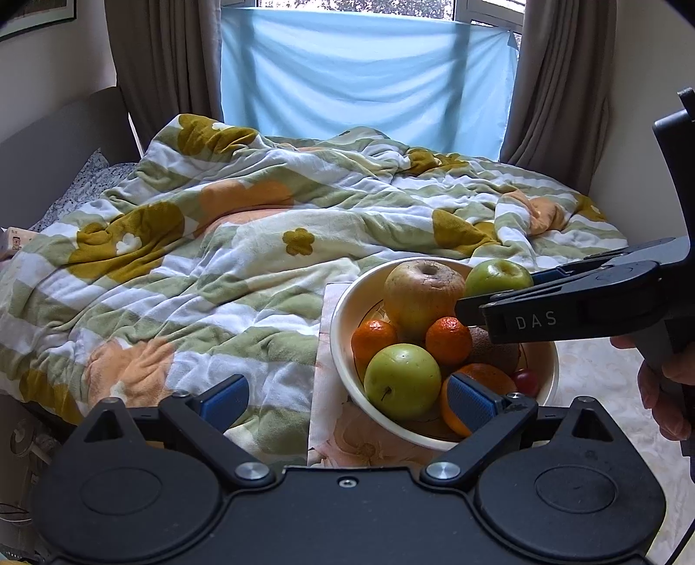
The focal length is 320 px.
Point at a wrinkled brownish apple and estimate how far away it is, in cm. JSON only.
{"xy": [423, 291], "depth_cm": 23.8}
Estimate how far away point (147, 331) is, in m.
0.514
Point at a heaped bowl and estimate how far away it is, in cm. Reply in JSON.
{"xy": [360, 303], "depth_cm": 28.5}
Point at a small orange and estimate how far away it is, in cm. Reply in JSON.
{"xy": [447, 338], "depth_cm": 21.8}
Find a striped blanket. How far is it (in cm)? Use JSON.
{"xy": [194, 275], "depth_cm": 62.0}
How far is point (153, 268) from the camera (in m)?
0.631
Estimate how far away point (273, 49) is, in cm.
102.0
